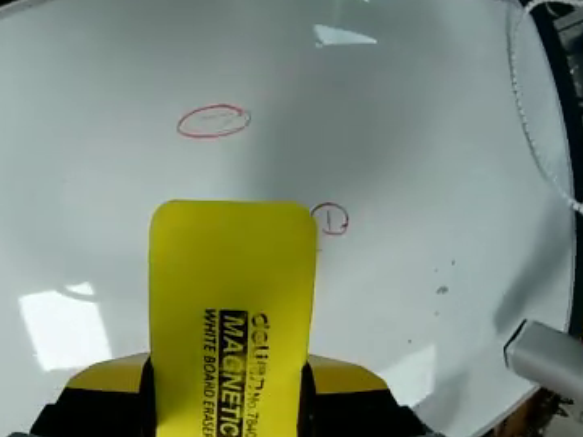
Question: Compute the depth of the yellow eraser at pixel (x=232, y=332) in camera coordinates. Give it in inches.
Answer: 3.4 inches, roughly.

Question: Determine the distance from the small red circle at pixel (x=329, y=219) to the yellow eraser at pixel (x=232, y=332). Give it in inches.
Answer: Around 7.3 inches.

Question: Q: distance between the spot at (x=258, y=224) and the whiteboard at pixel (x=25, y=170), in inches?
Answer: 8.4 inches or so.

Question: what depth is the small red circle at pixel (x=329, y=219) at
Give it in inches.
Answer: About 10.4 inches from the camera.

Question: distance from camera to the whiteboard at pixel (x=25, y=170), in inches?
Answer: Roughly 7.6 inches from the viewpoint.

